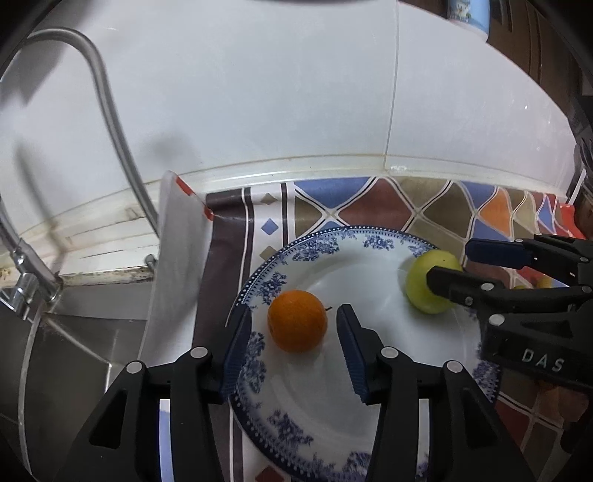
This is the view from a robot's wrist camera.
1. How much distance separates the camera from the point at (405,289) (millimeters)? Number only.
161
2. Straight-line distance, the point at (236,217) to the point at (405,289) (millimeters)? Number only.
173
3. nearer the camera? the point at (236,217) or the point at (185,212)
point at (185,212)
